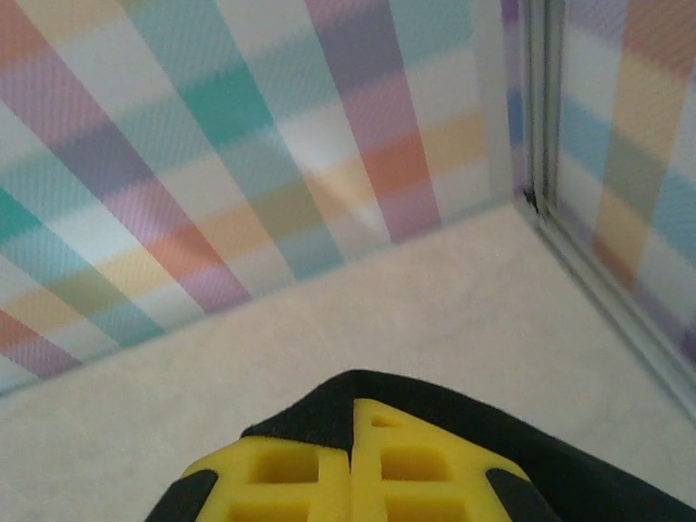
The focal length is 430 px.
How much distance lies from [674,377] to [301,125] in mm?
515

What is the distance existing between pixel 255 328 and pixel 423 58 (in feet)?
1.494

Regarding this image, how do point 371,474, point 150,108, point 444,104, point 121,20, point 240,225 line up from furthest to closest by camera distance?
point 240,225
point 444,104
point 150,108
point 121,20
point 371,474

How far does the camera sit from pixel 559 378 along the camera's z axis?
1.567 feet

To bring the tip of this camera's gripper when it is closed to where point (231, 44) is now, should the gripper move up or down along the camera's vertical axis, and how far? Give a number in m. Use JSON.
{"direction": "up", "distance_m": 0.278}

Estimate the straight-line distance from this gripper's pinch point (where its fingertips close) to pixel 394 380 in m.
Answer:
0.015

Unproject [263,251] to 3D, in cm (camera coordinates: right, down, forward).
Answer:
(-12.7, -1.7, 68.7)

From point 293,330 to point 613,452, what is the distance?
42.2 centimetres

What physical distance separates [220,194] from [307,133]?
0.151m

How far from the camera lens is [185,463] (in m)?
0.560

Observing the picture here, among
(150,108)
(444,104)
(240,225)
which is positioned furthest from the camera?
(240,225)

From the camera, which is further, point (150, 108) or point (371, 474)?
point (150, 108)

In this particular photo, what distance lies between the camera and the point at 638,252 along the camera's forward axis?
0.521m

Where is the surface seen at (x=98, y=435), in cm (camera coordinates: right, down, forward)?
(-36.9, 26.1, 63.9)

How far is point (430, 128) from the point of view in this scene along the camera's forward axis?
592 mm

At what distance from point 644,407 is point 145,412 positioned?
645mm

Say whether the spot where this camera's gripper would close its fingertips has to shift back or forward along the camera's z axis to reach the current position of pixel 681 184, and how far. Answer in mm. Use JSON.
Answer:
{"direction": "forward", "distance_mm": 317}

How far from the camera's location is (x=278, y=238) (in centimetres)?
67.5

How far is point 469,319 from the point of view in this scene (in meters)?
0.564

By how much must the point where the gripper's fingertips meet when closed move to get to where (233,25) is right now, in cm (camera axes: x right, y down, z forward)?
(-12.1, -29.3, 36.8)

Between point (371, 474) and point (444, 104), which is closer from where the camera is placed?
point (371, 474)

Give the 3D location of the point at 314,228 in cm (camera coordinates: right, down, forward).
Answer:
(-4.4, -5.3, 67.4)

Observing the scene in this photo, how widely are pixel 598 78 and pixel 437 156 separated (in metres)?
0.218

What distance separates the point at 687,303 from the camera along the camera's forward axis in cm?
46.6

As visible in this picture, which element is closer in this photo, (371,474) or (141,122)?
(371,474)

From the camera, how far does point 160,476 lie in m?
0.559

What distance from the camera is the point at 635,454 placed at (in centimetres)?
41.0
